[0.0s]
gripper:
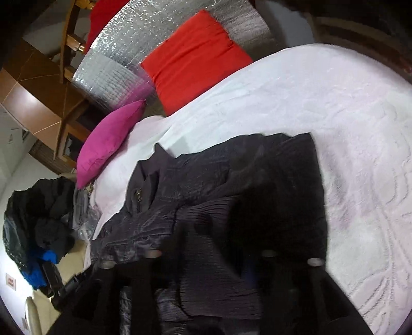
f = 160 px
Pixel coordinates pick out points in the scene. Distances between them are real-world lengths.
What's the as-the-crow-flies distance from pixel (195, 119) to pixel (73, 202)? about 737 millimeters
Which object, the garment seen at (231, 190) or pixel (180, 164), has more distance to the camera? pixel (180, 164)
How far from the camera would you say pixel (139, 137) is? about 482 millimeters
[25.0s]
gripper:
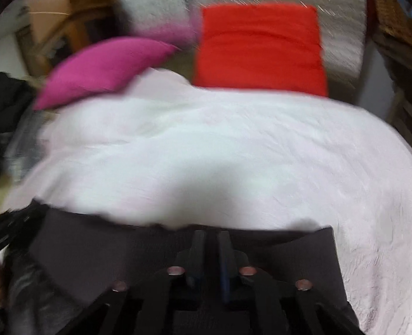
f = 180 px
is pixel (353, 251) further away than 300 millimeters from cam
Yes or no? no
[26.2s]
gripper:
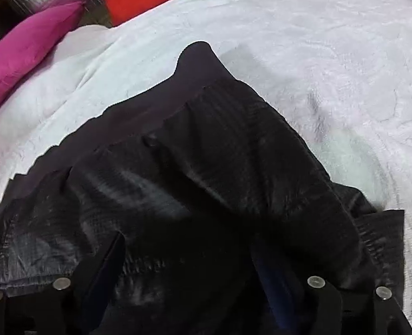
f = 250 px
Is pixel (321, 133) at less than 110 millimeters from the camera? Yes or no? no
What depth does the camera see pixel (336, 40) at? about 202 millimeters
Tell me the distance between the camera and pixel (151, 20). about 431 millimeters
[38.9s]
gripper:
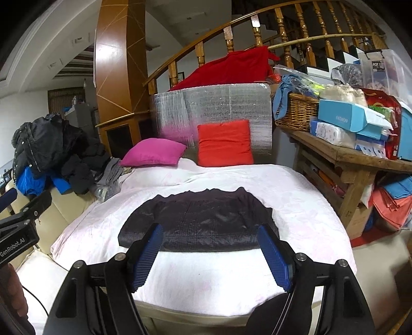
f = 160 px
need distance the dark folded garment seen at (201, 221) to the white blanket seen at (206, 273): about 198 millimeters
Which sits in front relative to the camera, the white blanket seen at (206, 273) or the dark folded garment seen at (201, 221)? the white blanket
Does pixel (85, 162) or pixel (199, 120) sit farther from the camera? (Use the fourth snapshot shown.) pixel (199, 120)
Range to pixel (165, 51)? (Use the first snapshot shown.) about 494 millimeters
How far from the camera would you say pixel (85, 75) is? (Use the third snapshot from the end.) about 327 millimeters
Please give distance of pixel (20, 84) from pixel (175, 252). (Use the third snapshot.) about 664 millimeters
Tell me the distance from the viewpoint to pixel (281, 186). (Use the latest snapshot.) about 766 millimeters
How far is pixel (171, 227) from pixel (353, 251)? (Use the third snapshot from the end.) about 212 millimeters
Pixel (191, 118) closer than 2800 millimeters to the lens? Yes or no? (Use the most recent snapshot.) yes
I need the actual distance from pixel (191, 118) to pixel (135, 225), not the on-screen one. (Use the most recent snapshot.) about 994 millimeters
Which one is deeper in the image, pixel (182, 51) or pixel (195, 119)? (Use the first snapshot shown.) pixel (182, 51)
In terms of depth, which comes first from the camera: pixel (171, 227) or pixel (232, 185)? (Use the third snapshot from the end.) pixel (171, 227)
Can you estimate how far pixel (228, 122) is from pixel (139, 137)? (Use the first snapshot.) about 346 millimeters
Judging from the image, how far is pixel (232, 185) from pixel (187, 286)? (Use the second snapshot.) about 163 millimeters
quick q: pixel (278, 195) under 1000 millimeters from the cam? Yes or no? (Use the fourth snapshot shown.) yes
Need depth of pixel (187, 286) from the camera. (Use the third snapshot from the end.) about 69 millimeters
